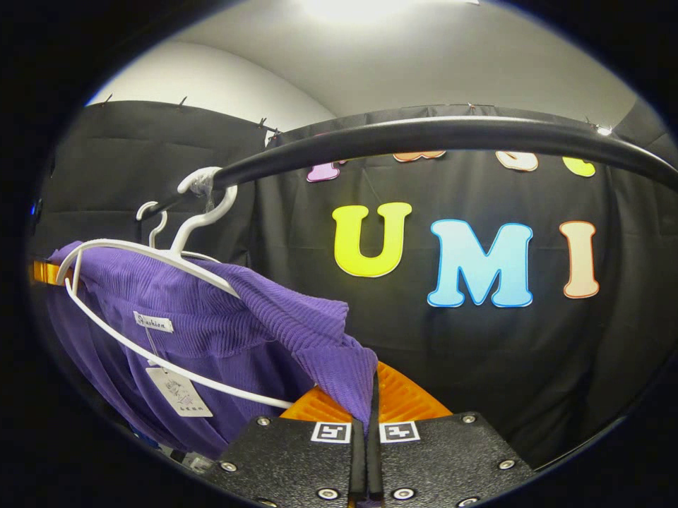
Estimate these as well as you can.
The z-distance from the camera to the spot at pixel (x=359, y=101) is 2.113 m.
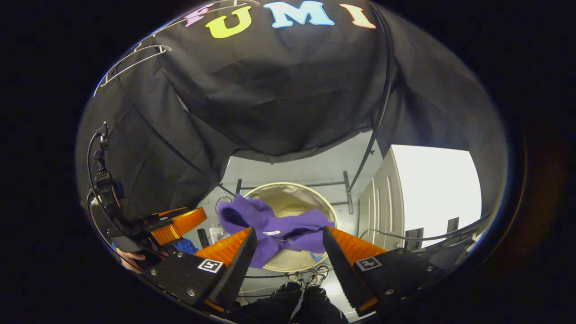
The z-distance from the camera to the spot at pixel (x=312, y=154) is 1.105 m.
